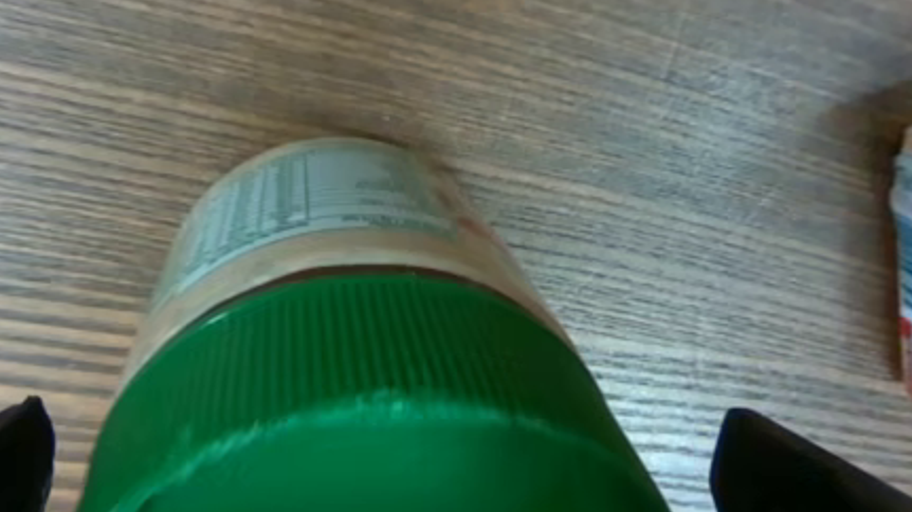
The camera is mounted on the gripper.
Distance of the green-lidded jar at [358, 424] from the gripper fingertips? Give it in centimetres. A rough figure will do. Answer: The green-lidded jar at [358, 424] sits 4 cm from the gripper's fingertips.
